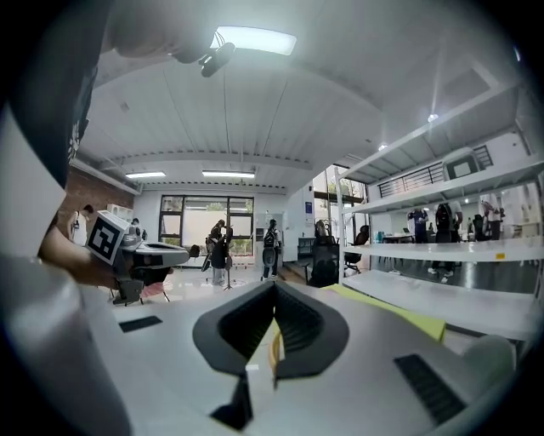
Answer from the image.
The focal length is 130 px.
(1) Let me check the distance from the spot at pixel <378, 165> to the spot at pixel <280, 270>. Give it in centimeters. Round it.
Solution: 337 centimeters
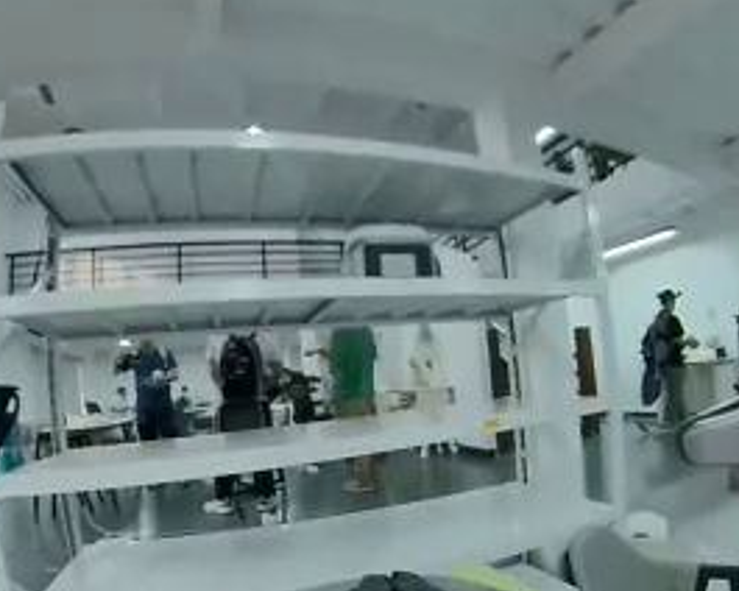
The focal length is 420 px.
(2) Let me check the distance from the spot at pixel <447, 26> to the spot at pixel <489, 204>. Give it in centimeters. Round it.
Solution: 103 centimeters
